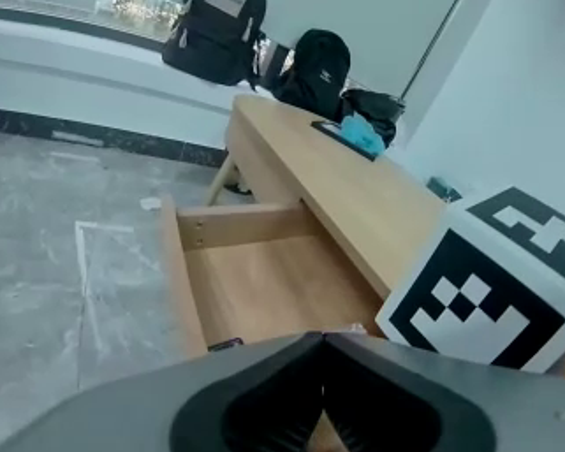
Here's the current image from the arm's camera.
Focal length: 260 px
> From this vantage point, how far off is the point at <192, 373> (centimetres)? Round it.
7 centimetres
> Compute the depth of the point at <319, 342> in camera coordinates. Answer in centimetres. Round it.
10 centimetres
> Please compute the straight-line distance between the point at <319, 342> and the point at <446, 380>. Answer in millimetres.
49 millimetres
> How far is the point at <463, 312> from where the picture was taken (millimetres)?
79 millimetres
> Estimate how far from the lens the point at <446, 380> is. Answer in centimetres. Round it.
6 centimetres
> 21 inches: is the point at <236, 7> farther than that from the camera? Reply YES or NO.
YES
